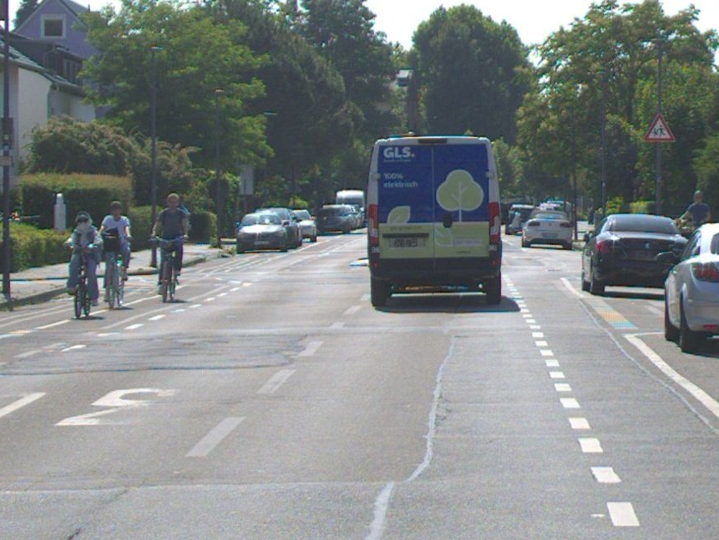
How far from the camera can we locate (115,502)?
1483cm

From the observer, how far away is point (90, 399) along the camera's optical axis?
75.9 feet

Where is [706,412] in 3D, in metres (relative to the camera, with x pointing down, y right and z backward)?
(1.05, 2.58, -21.20)

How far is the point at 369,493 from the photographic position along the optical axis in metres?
15.1

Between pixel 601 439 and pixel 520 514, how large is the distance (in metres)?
4.44

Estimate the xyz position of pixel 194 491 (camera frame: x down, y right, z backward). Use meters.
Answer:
(1.17, -0.87, -15.29)

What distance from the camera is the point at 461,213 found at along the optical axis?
42.9 m

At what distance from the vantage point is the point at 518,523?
13715 mm

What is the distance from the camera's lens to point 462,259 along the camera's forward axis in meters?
42.9

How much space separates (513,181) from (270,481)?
27.2m

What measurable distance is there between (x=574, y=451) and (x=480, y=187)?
83.6ft

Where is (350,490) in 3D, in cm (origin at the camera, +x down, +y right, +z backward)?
(116, -5, -1524)

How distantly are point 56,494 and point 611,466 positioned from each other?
11.0 feet

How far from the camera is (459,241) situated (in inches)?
1684

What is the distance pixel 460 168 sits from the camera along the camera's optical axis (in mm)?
42967

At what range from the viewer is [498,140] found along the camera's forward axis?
141 feet
